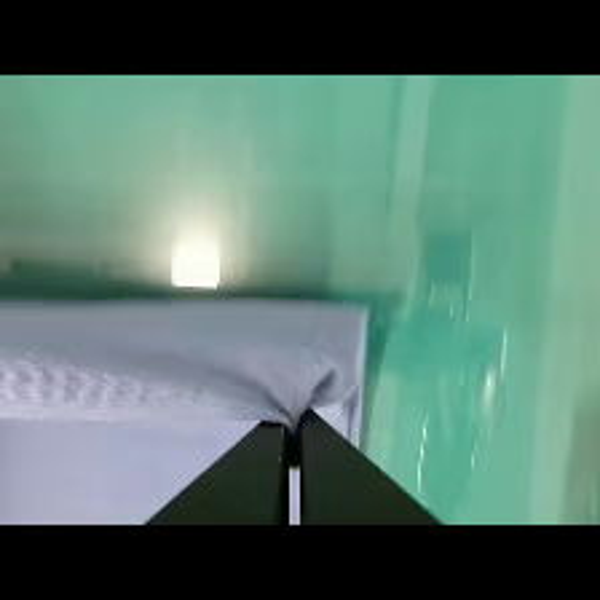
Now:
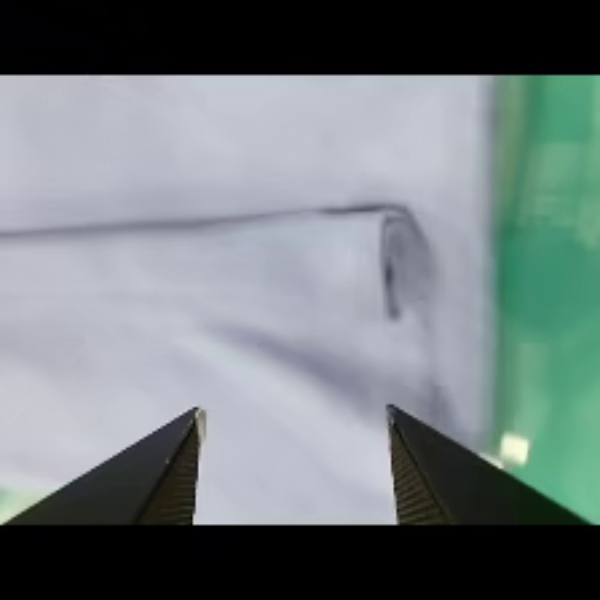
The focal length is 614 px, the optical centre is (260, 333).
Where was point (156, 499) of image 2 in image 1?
on the gripper
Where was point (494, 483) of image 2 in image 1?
on the gripper
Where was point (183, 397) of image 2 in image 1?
out of view
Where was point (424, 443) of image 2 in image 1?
on the gripper
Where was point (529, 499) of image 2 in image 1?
on the gripper
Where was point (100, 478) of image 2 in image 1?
on the gripper
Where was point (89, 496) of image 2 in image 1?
on the gripper
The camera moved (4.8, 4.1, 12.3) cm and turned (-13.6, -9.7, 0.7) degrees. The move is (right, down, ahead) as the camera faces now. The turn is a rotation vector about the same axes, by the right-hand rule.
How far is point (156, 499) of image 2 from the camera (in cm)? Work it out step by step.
Same point in image 1: it moves with the camera, so can't triangulate
Estimated depth ≈ 12.7 cm
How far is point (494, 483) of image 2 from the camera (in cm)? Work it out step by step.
Same point in image 1: it moves with the camera, so can't triangulate
Estimated depth ≈ 12.1 cm
